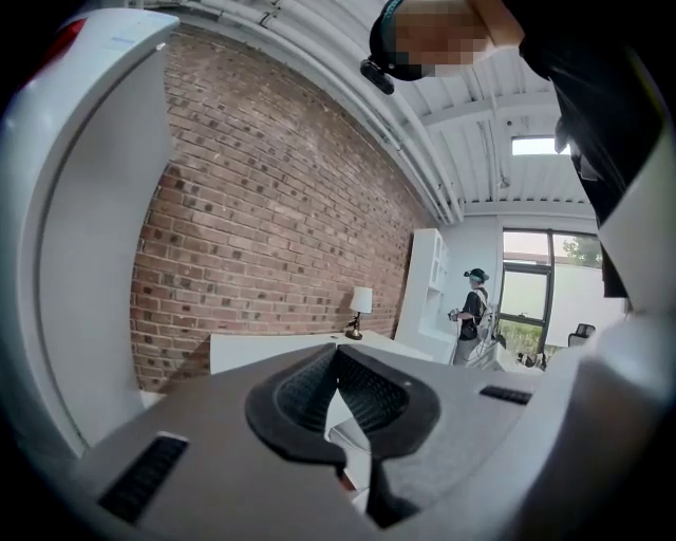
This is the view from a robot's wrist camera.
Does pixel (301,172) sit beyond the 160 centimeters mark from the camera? Nope
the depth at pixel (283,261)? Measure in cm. It's 84.9 centimeters away.
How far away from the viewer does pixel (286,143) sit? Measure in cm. I'd say 76.9 centimeters.
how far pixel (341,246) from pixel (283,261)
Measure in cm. It's about 44.6 centimeters.
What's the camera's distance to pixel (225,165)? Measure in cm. Approximately 58.4 centimeters.
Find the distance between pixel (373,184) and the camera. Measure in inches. Maybe 52.2 inches.
